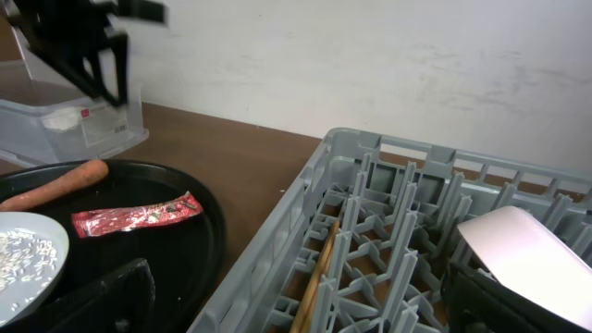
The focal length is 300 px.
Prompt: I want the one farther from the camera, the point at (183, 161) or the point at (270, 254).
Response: The point at (183, 161).

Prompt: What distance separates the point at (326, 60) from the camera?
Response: 58.1 cm.

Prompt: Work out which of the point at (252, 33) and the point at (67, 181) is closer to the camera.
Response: The point at (67, 181).

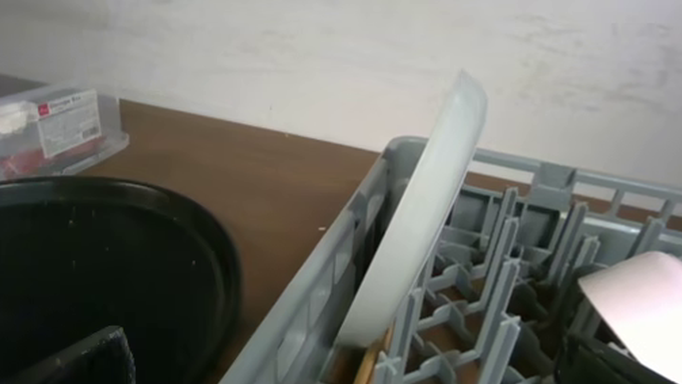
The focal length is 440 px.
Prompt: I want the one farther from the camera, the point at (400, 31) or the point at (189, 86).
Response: The point at (189, 86).

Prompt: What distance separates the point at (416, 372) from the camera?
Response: 28.4 cm.

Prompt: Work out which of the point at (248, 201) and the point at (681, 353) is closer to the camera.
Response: The point at (681, 353).

